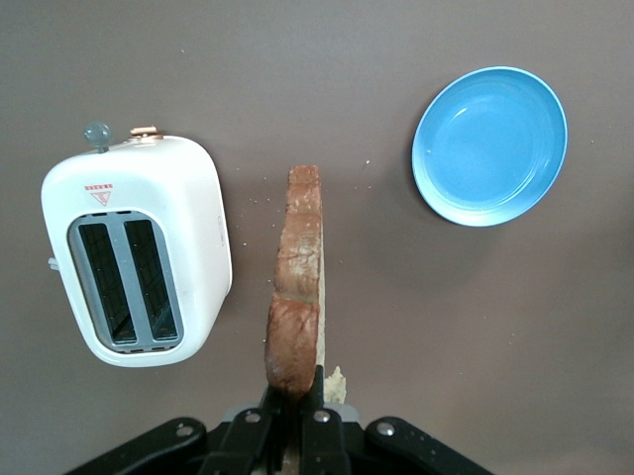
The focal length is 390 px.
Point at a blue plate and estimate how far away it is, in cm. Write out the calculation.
Position in the image: (491, 134)
Endpoints: (443, 216), (536, 76)
Apparent size = √((536 − 443)² + (216 − 76)²) = 168 px
Physical size ≈ 19.7 cm
Distance from the camera = focal length × physical size / apparent size = 390 × 19.7 / 168 = 45.7 cm
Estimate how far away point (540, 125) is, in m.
0.484
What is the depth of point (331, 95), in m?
0.472
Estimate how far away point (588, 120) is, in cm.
50.1
